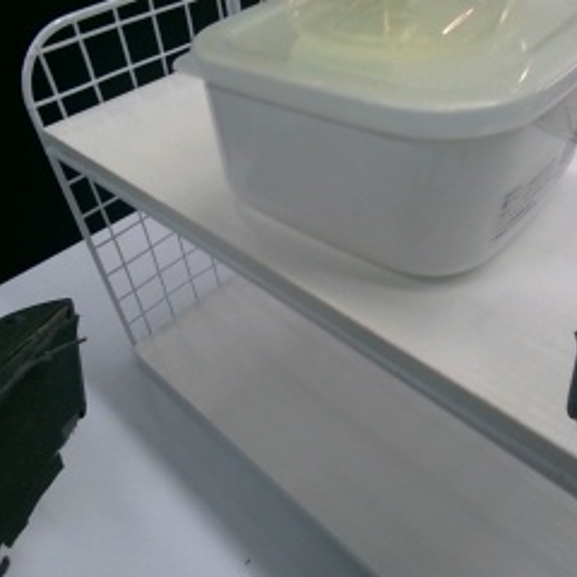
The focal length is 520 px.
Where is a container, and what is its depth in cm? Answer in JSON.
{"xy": [397, 145], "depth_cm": 13.9}
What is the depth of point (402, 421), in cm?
34.5
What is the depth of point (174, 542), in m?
0.320
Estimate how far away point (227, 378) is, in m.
0.387
